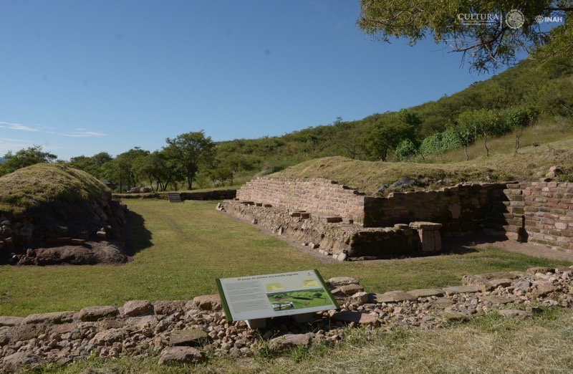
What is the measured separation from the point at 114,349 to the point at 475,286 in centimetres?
503

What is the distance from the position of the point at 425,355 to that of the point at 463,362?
1.06 ft

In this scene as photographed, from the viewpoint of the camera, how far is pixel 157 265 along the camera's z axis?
9250 millimetres

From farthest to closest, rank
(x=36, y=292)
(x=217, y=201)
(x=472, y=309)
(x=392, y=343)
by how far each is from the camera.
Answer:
1. (x=217, y=201)
2. (x=36, y=292)
3. (x=472, y=309)
4. (x=392, y=343)

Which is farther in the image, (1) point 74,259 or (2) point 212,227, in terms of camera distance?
(2) point 212,227

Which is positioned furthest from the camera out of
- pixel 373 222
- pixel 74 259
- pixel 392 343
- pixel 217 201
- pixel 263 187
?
pixel 217 201

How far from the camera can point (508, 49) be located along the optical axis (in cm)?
838

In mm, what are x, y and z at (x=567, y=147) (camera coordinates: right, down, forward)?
(9579, -1330, 14078)

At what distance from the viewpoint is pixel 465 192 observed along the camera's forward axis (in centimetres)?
1187

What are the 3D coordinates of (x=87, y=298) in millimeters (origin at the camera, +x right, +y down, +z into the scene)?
(-3097, 1729, 6414)

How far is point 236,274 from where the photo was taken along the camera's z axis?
8180 mm

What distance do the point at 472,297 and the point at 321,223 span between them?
6.62 metres

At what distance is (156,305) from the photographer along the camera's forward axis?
511cm

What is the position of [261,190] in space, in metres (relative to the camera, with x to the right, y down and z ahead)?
(-1.36, 0.21, 22.09)

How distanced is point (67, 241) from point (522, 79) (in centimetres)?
4677

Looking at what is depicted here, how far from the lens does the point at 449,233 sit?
11695 millimetres

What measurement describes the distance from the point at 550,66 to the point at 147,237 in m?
11.9

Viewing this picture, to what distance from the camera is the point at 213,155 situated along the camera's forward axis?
41.0 meters

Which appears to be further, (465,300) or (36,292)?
(36,292)

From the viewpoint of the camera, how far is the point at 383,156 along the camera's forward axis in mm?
29594

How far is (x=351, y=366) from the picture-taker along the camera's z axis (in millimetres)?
3525

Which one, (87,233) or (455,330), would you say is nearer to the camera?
(455,330)

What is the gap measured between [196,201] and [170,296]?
2185 centimetres
